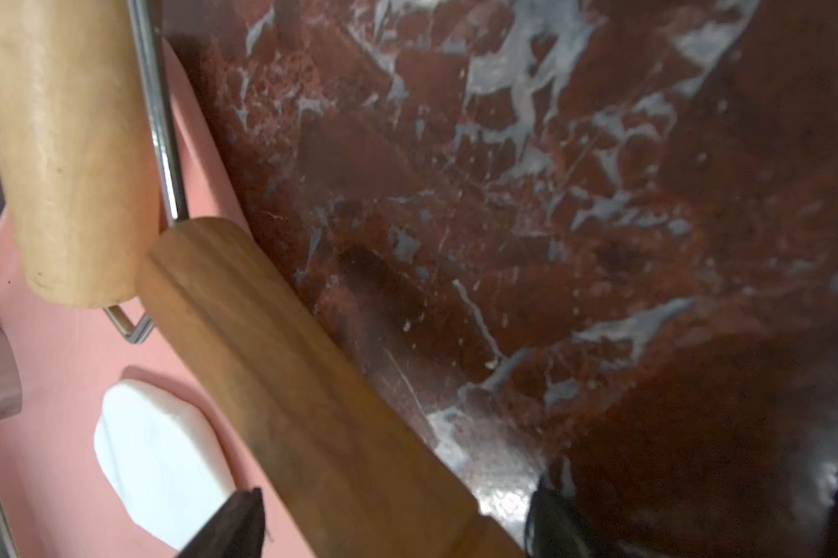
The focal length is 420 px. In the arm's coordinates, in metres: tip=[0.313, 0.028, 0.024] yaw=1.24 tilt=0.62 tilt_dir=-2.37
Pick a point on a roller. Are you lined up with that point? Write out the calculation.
Roller: pixel (66, 110)
Spot straight below the gripper: (436, 459)
Error right in the picture ≈ -0.077 m
Error up in the picture ≈ 0.083 m
Picture right, in the arm's axes = (cos(yaw), sin(yaw)) = (cos(1.24), sin(1.24)) = (0.325, 0.946)
Picture up, in the arm's axes = (-sin(yaw), cos(yaw)) = (-0.946, 0.325)
Move = error right × picture right + error up × picture up = -0.077 × (0.325, 0.946) + 0.083 × (-0.946, 0.325) = (-0.104, -0.046) m
Goal = tip + move = (0.313, 0.028) + (-0.104, -0.046) = (0.209, -0.018) m
Distance to move = √((-0.104)² + (-0.046)²) = 0.114 m
Lined up (within 0.02 m)? 0.114 ≥ 0.02, so no
